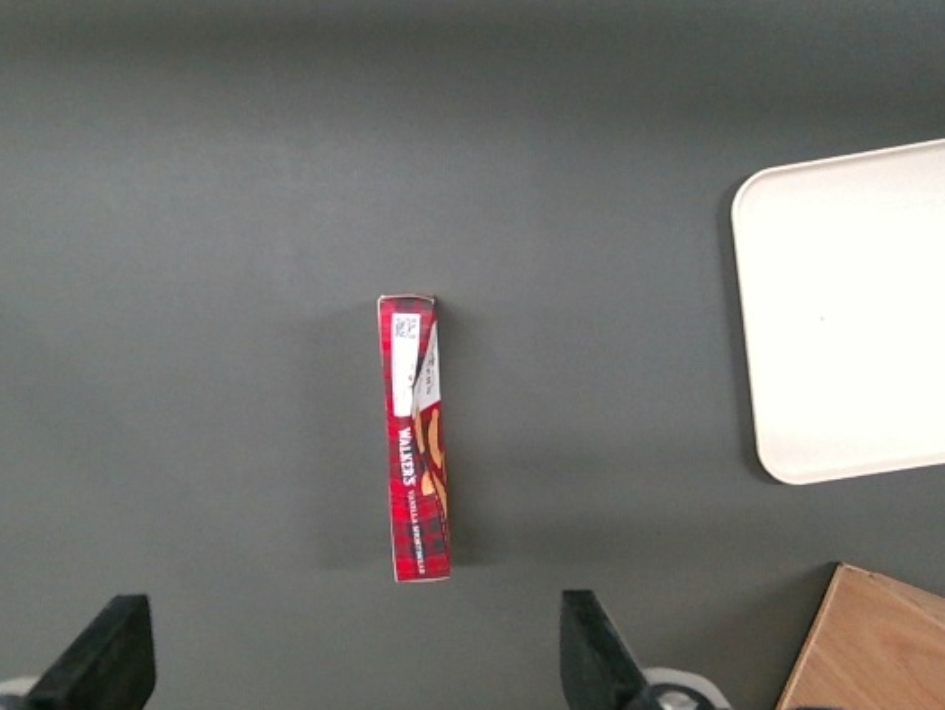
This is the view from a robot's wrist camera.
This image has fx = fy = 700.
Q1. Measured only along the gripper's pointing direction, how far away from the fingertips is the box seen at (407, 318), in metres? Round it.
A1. 0.35 metres

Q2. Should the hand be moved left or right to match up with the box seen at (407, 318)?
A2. Right

